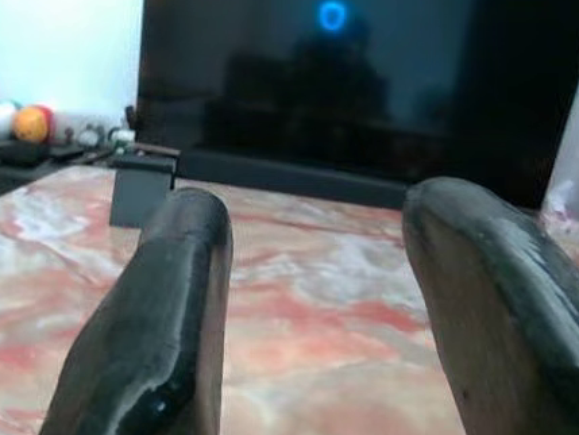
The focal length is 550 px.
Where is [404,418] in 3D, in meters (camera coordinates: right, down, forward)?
(0.073, 0.128, 0.353)

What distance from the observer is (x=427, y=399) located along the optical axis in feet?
1.237

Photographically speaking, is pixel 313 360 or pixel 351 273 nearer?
pixel 313 360

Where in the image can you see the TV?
(374, 41)

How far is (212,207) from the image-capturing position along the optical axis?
0.091 m

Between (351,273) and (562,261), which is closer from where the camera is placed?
(562,261)

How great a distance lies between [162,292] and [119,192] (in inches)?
22.79

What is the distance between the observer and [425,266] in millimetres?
96

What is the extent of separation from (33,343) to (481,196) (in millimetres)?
362

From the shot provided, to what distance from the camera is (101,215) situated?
635 millimetres

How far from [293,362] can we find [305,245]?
253 millimetres

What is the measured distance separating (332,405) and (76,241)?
1.101 ft

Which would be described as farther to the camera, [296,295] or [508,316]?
[296,295]

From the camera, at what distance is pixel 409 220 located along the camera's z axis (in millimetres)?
100

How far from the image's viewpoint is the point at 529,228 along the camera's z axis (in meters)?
0.077

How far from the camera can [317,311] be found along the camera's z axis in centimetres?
47.9

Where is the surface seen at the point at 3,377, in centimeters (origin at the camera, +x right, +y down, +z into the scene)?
(-18.1, 10.1, 32.9)

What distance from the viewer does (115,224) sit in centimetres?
60.8
